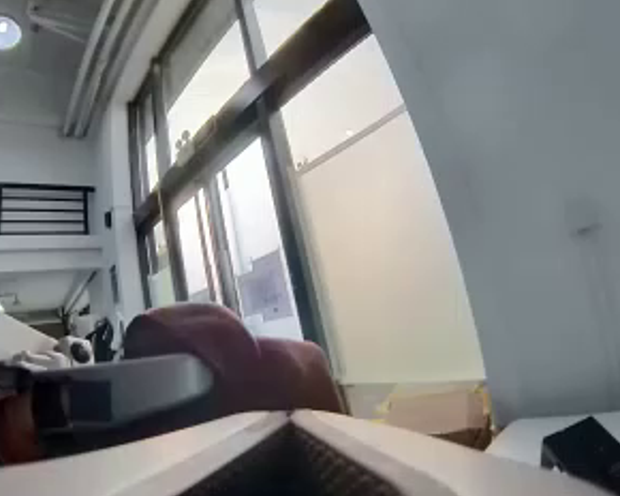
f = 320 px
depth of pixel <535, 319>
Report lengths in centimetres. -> 79.6 cm, roughly.
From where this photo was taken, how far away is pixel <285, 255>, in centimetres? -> It's about 184.0 cm away.
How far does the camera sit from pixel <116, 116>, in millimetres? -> 3652 mm or so.
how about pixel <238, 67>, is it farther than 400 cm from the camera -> No
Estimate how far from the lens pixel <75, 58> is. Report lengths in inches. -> I'd estimate 142.2 in.
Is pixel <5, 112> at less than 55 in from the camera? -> No
